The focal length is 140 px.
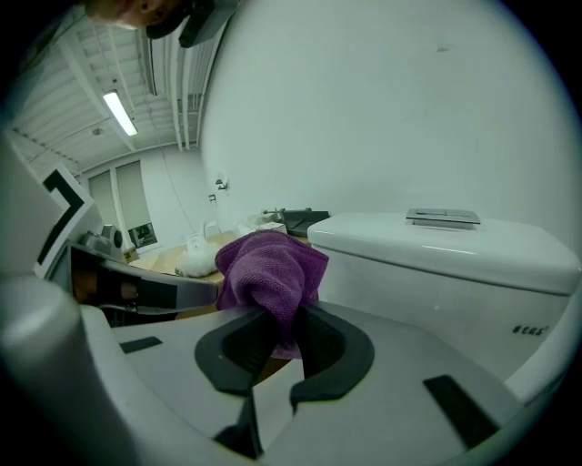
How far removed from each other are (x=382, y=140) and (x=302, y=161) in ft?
0.93

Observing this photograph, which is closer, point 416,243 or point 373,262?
point 416,243

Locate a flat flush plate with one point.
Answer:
(444,217)

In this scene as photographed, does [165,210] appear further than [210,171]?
Yes

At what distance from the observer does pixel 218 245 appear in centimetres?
34.5

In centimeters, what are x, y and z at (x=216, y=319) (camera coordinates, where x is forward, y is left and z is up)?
(6.5, 4.2, -5.1)

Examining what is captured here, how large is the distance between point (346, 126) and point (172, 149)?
13.787 feet

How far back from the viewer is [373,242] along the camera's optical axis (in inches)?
5.47

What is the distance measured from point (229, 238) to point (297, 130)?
54.1 cm

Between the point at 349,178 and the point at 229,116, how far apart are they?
3.914 feet

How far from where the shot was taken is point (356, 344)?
0.149 feet

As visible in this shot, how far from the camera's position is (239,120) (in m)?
0.78

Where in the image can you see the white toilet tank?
(446,264)

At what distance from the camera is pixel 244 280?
3.44 inches

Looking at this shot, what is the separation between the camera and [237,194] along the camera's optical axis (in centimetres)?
117.7

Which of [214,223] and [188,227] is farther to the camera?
[188,227]

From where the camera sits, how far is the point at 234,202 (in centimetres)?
133.6

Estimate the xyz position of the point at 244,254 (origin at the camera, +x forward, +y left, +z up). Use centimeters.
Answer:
(10.2, 3.5, -1.8)

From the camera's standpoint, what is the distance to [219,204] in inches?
82.06
